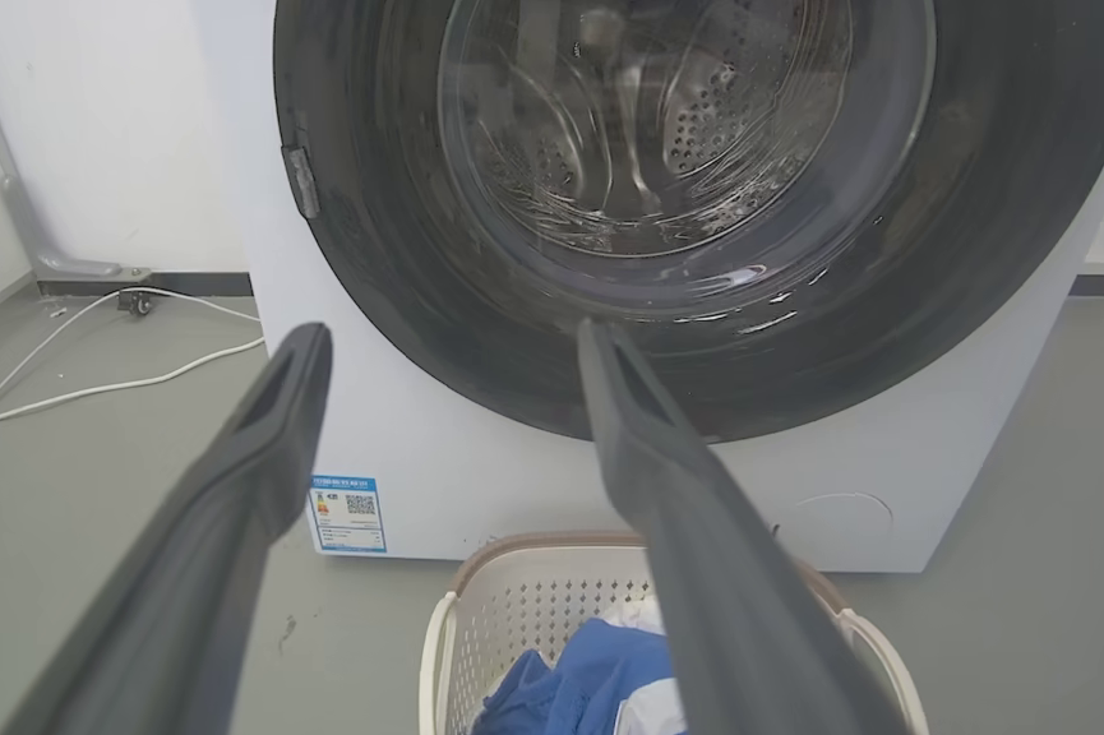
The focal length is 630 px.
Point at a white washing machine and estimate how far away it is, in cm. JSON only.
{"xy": [683, 95], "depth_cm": 42.9}
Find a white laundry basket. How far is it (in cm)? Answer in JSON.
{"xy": [541, 579], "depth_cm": 51.9}
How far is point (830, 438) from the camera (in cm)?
51.3
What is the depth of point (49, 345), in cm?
105.6
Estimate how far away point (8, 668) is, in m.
0.57
